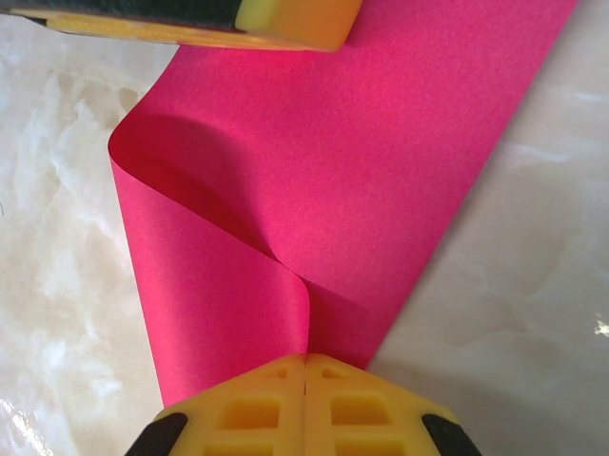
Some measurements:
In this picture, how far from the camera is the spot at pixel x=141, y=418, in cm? approximately 12.1 centimetres
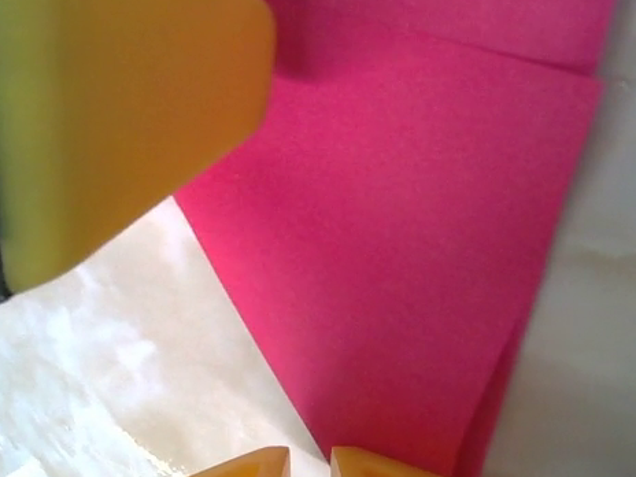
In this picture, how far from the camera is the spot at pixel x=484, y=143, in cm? approximately 6.5 centimetres
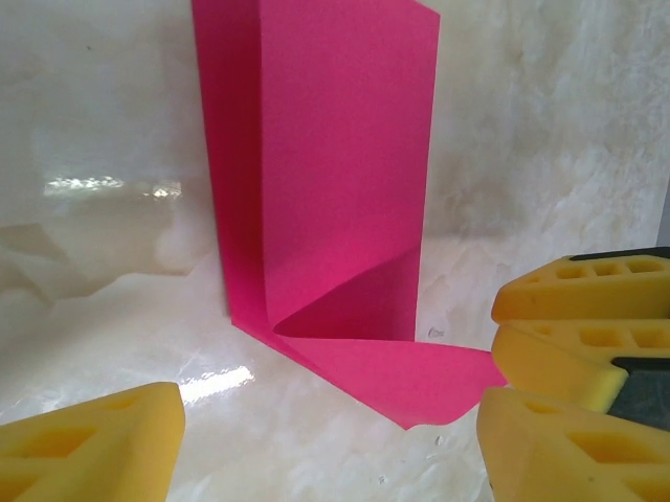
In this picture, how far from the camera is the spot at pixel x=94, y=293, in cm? approximately 10.7 centimetres
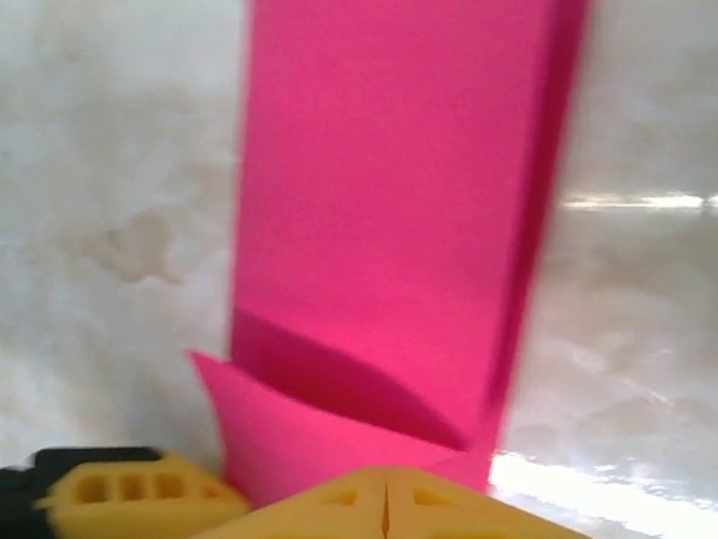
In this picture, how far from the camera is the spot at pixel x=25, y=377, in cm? approximately 28.8 centimetres
